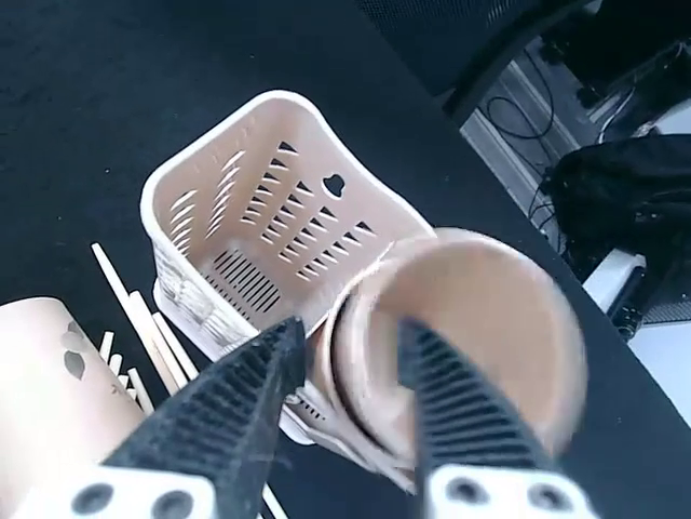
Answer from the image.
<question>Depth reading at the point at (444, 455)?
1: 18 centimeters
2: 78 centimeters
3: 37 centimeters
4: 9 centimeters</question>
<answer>4</answer>
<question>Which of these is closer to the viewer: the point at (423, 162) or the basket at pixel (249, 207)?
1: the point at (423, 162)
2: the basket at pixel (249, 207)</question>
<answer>2</answer>
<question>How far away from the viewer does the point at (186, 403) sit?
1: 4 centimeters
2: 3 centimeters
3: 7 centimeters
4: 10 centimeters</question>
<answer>4</answer>
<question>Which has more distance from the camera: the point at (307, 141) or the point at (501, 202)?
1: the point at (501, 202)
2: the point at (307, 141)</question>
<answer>1</answer>
